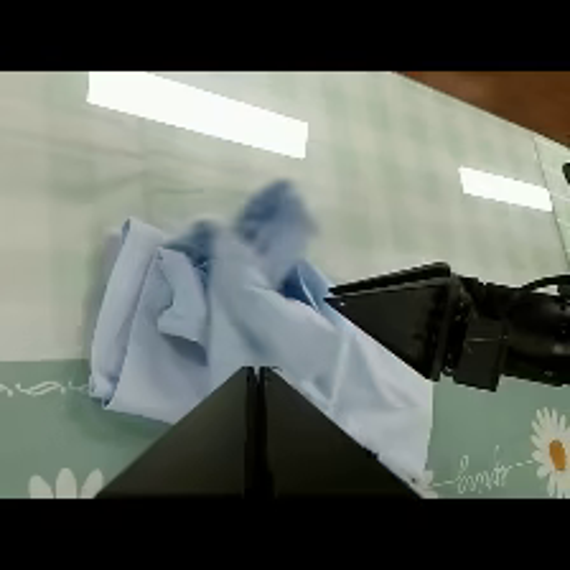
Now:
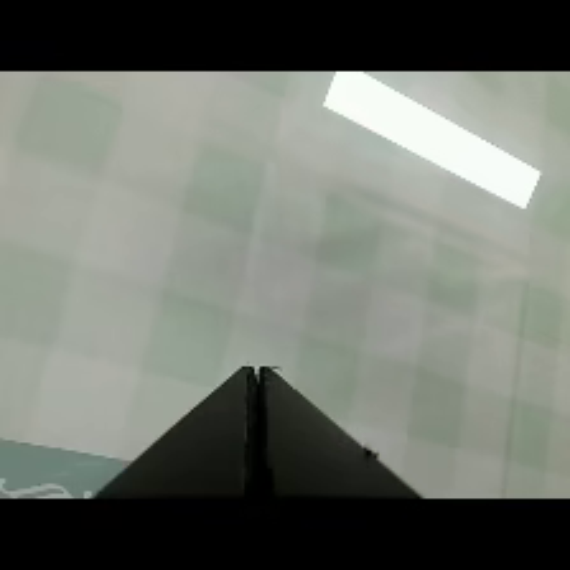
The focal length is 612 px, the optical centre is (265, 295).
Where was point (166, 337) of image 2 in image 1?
out of view
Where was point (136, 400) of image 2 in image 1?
out of view
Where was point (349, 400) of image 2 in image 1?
out of view
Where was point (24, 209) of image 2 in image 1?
out of view
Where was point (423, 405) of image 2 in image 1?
[62, 280]
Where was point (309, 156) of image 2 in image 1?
out of view
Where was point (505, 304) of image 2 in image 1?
[125, 192]
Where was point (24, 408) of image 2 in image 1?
out of view
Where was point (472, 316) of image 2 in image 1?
[95, 206]
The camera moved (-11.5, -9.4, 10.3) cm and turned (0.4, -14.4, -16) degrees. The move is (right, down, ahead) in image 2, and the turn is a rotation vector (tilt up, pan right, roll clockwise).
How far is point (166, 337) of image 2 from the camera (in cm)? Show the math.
Match in image 1: out of view, so can't triangulate
Depth by eye ~ 28.2 cm
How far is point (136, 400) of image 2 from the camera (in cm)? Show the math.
Match in image 1: out of view, so can't triangulate
Depth by eye ~ 27.2 cm
